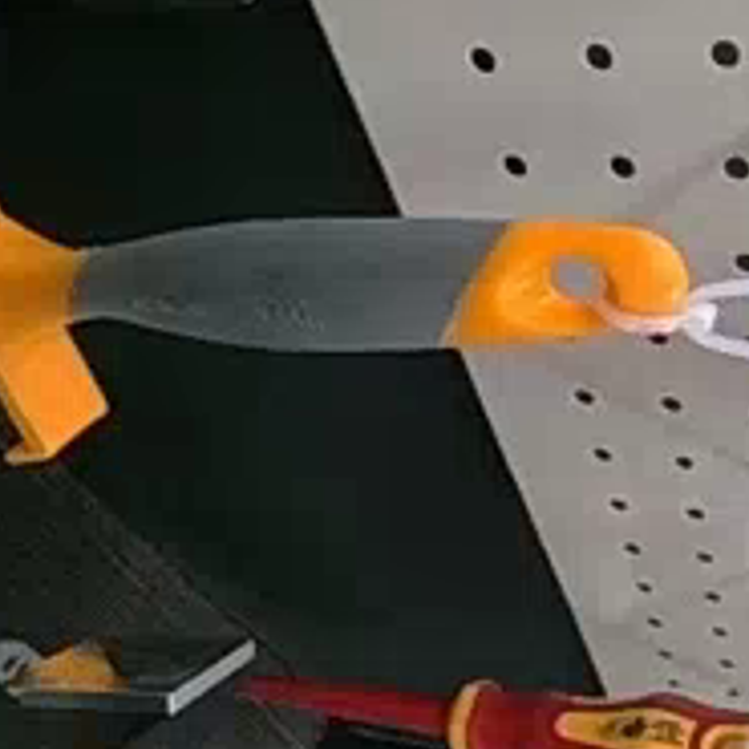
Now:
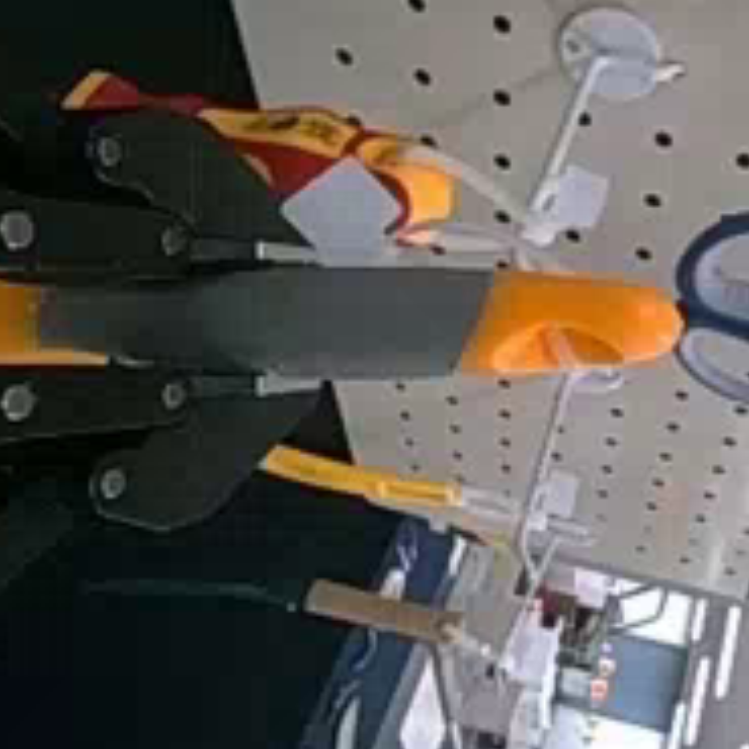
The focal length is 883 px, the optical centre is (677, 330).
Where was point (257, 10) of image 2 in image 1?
[555, 525]
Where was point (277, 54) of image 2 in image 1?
[574, 550]
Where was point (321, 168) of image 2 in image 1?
out of view
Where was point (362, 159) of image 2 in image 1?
out of view
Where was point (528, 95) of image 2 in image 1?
out of view
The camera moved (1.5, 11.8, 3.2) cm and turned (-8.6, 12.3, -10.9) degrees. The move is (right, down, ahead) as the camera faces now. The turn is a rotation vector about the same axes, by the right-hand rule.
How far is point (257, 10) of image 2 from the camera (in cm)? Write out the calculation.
In image 1: (555, 525)
Lens distortion: small
Without the rotation = (555, 525) rotated by (8.6, -12.3, 10.9) degrees = (334, 351)
Parallax in y = 351 - 10 = 341 px
Pixels from centre = 351 - 330 = 21 px
Depth = (focal length * move down - pixels from centre * move ahead) / parallax = (883 * 11.8 - 21 * 3.2) / 341 = (10419.4 - 67.2) / 341 = 10352.2 / 341 = 30.4 cm
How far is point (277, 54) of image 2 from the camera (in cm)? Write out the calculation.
In image 1: (574, 550)
Lens distortion: small
Without the rotation = (574, 550) rotated by (8.6, -12.3, 10.9) degrees = (350, 379)
Parallax in y = 379 - 54 = 325 px
Pixels from centre = 379 - 330 = 49 px
Depth = (focal length * move down - pixels from centre * move ahead) / parallax = (883 * 11.8 - 49 * 3.2) / 325 = (10419.4 - 156.8) / 325 = 10262.6 / 325 = 31.6 cm
